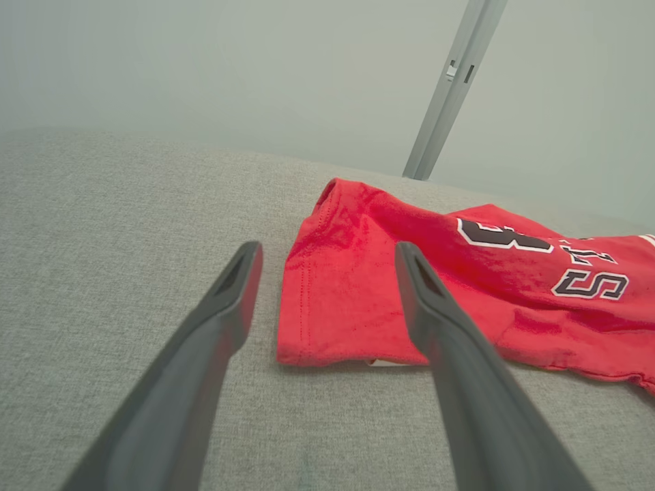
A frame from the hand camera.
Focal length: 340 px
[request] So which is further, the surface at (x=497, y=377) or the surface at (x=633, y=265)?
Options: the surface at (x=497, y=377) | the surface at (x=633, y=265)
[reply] the surface at (x=633, y=265)
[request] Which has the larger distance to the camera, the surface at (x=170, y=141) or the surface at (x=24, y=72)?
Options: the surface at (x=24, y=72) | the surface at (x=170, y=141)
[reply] the surface at (x=24, y=72)
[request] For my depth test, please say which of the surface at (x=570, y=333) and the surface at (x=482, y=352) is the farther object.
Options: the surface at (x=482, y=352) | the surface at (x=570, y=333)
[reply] the surface at (x=570, y=333)
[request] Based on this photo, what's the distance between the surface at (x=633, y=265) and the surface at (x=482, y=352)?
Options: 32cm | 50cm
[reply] 32cm
